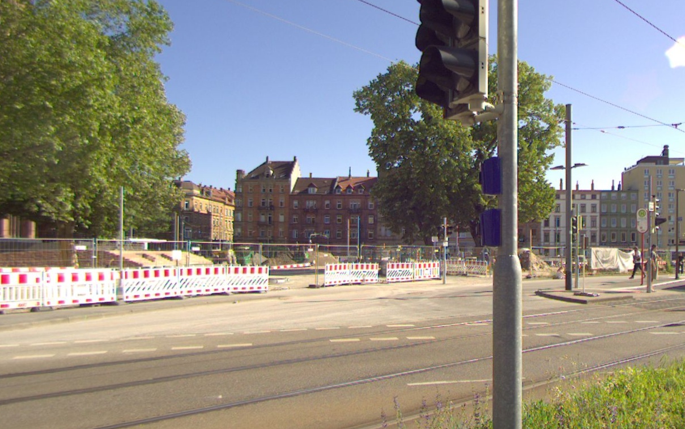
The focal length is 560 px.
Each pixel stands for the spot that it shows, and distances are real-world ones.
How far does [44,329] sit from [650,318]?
12518mm

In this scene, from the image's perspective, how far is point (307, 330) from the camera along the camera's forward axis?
10.3 metres

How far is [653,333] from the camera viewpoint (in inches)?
366

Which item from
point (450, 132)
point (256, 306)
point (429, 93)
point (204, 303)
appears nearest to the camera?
point (429, 93)

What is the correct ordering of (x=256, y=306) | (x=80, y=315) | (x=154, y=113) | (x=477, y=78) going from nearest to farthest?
(x=477, y=78)
(x=80, y=315)
(x=256, y=306)
(x=154, y=113)

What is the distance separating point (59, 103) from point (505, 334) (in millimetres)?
23141

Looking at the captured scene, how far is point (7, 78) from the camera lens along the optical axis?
2725cm

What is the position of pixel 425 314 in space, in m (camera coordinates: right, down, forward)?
(1.95, 2.23, 12.80)

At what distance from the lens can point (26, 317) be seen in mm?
13205

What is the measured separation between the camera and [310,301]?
17.0 metres

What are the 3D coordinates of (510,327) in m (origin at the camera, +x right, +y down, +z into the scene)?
(3.27, 2.11, 10.45)

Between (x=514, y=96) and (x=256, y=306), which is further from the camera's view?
(x=256, y=306)

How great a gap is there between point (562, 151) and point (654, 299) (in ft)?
24.2

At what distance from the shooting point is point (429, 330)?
10153mm

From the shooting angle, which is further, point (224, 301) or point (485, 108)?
point (224, 301)

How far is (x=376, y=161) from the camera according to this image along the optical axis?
54.8 metres

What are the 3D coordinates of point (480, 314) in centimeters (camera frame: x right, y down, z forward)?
(321, 223, 1261)

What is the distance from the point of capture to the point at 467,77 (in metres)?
2.72

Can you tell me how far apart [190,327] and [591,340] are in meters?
7.63

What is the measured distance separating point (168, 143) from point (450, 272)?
2225 cm

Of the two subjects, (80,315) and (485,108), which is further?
(80,315)

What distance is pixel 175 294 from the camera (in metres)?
20.5

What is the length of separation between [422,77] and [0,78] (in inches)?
1406
